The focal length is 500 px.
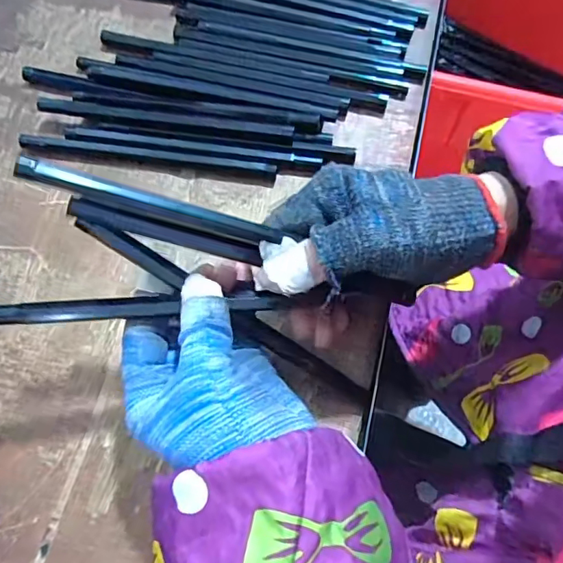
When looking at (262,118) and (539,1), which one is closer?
(262,118)

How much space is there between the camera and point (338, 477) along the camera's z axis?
0.206 m

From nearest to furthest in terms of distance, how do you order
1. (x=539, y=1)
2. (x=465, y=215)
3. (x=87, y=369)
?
(x=465, y=215) < (x=87, y=369) < (x=539, y=1)

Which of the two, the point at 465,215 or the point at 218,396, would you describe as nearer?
the point at 218,396

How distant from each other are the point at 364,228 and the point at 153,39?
0.936 feet

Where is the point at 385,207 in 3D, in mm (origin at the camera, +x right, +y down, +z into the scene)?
(49, -35, 239)

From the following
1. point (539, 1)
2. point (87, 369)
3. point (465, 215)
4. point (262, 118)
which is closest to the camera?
point (465, 215)

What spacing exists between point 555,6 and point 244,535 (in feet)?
4.134

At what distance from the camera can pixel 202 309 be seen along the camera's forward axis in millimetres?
238

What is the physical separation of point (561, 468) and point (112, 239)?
0.270m

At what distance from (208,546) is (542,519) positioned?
0.190 m

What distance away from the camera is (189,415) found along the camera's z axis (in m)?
0.209

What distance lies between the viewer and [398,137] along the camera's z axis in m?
0.381

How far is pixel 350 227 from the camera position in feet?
0.786

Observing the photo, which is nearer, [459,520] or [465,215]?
[465,215]

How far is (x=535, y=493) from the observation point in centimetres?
28.0

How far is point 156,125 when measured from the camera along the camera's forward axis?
1.193 ft

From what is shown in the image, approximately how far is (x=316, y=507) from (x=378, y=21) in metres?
0.384

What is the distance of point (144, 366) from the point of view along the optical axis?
243mm

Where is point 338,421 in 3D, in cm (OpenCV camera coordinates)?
(3.4, 8.3, 29.9)

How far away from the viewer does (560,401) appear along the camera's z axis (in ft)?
0.991

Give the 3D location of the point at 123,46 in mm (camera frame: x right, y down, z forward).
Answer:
(-128, -190, 405)

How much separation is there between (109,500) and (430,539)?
0.209 metres
